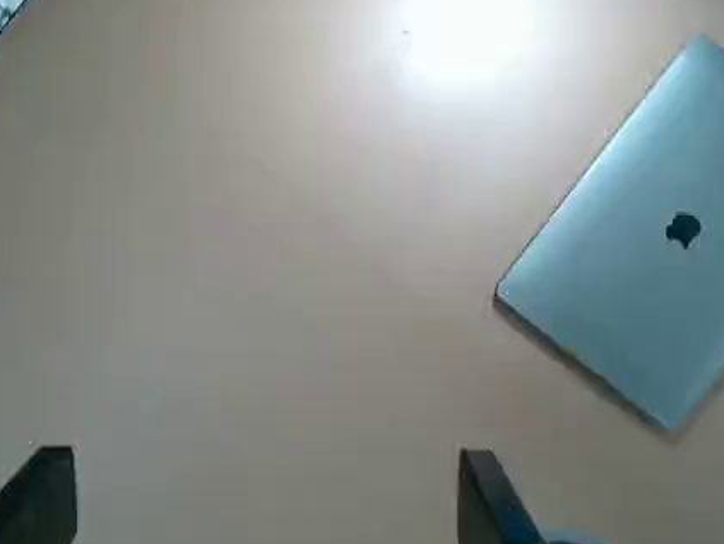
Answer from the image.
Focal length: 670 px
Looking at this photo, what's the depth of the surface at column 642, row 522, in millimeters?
649 millimeters
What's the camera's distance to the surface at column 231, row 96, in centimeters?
60.6 centimeters
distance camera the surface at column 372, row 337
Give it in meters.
0.626 meters
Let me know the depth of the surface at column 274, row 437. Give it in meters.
0.626 meters
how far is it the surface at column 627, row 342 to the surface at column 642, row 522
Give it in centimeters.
17.2 centimeters
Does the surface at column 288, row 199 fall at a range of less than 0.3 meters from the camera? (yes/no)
no
